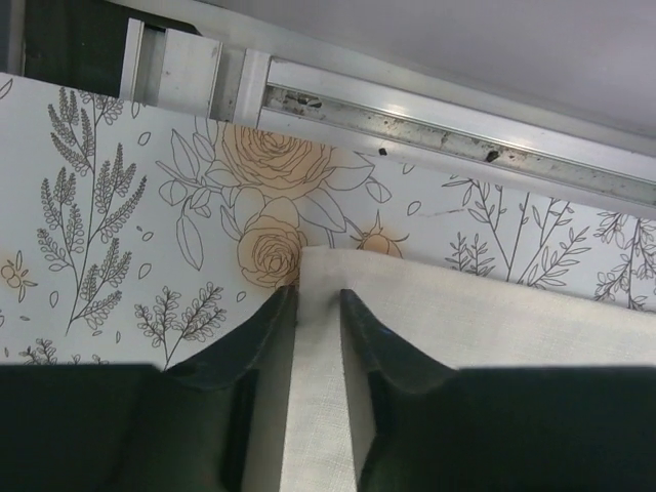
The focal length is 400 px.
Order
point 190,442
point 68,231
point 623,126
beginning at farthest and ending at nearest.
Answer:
point 623,126 → point 68,231 → point 190,442

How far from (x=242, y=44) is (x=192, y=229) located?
0.244 ft

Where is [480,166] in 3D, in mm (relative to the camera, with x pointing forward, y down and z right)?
(162, -34, 65)

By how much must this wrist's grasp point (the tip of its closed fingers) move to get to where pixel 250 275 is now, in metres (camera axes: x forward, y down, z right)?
(0.000, -0.009, -0.024)

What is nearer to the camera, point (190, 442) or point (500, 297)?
point (190, 442)

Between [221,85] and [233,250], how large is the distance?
0.209 ft

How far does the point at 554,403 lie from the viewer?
0.03 meters

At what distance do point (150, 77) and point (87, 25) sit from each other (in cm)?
2.8

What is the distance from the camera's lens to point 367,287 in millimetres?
149

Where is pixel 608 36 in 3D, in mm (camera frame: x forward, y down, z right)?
(160, -86, 116)

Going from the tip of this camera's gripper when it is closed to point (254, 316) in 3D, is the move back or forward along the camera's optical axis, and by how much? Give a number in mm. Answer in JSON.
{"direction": "back", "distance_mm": 37}

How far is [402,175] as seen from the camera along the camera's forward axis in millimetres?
144

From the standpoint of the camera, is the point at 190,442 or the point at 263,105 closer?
the point at 190,442

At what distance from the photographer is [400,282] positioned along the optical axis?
0.15 m

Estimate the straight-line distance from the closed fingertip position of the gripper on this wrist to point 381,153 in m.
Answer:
0.06

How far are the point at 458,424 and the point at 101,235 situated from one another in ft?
0.48

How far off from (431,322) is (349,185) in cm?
6.0

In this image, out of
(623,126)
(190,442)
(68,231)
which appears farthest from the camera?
(623,126)

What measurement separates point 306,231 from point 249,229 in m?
0.02

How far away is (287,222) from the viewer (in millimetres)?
146

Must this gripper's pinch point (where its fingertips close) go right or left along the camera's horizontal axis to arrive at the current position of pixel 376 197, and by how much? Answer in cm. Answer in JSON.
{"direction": "right", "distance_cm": 2.2}

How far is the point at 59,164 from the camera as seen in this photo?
0.14 m

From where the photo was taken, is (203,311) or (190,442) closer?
(190,442)

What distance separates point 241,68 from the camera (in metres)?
0.15

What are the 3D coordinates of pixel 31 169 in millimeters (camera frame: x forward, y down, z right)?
(140, -28, -102)

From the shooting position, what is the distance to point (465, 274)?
150 millimetres

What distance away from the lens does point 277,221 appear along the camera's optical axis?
0.479 feet
